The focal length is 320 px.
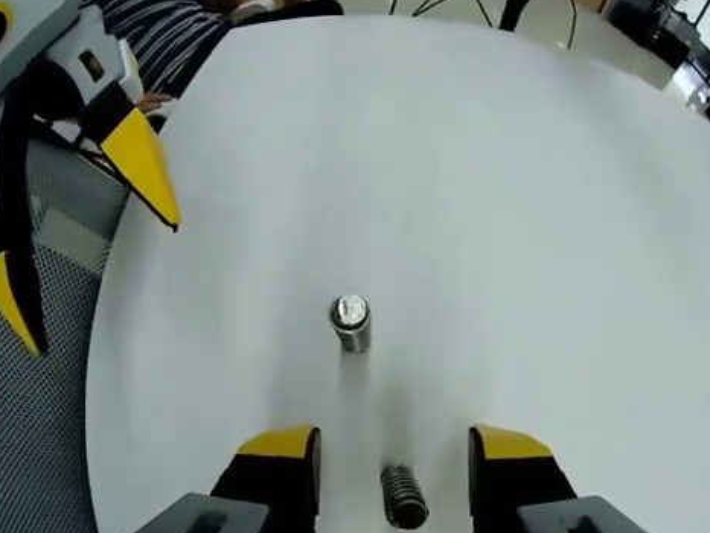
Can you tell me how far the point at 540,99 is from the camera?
0.250m

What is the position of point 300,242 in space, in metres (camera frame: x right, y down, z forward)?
(-0.032, -0.014, 0.191)

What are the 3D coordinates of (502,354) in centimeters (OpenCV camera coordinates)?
(8.0, 4.7, 15.9)

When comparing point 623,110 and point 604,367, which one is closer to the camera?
point 604,367

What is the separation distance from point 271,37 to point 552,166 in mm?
338

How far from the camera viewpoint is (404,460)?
0.139m

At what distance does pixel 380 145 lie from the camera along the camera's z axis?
0.727 feet

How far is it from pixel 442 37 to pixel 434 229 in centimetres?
27.3

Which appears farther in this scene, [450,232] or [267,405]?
[450,232]

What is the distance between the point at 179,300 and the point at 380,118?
19.5 centimetres

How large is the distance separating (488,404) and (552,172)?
181 mm

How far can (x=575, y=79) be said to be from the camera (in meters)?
0.275

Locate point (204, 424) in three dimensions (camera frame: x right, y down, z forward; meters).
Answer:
(-0.085, 0.084, 0.149)

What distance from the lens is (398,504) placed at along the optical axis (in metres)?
0.086

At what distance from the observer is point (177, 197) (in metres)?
0.214

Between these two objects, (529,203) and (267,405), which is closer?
(267,405)

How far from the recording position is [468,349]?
16.1cm

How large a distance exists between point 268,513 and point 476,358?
0.133 metres

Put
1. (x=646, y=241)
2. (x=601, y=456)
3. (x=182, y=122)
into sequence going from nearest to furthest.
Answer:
(x=601, y=456)
(x=646, y=241)
(x=182, y=122)

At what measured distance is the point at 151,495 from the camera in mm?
129

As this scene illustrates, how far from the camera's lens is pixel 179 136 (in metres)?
0.244

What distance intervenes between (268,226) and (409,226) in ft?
0.284

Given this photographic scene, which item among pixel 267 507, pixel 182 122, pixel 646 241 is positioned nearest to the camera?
pixel 267 507
